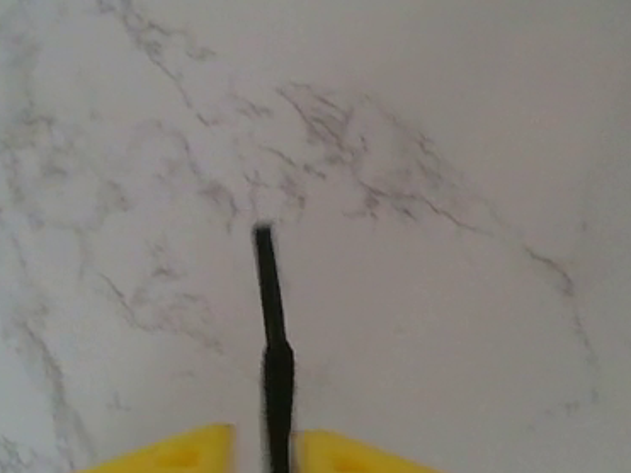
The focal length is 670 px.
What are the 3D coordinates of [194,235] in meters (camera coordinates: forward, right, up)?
(0.281, -0.051, 0.000)

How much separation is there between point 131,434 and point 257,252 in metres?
0.10

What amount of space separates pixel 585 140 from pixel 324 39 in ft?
0.35

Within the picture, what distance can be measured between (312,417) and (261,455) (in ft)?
0.09

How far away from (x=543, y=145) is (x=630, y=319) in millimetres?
56

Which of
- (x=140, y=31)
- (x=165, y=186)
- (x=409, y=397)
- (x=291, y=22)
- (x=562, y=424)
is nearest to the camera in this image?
(x=562, y=424)

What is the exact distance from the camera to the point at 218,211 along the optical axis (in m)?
0.28

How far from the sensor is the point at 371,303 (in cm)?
23.2

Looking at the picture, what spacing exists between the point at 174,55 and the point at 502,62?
0.15 metres

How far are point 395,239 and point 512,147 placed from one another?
48mm

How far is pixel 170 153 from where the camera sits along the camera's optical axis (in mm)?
294

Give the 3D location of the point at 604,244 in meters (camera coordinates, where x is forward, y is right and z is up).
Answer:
(0.195, 0.081, -0.002)

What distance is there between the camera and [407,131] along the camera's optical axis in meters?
0.23

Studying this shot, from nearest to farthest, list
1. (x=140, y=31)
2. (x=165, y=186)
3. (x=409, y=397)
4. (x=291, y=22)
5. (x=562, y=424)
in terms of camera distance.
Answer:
(x=562, y=424), (x=409, y=397), (x=291, y=22), (x=165, y=186), (x=140, y=31)

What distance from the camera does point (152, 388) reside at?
0.928 feet

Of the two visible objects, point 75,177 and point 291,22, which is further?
point 75,177

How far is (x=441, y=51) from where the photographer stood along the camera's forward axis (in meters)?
0.23

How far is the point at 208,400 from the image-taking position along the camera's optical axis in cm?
26.5

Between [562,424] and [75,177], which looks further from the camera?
[75,177]

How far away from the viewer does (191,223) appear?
28.3 centimetres

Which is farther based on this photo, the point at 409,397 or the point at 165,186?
the point at 165,186

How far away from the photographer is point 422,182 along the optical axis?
227 mm

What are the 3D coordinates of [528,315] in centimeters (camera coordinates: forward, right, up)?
(20.4, 6.2, -2.3)
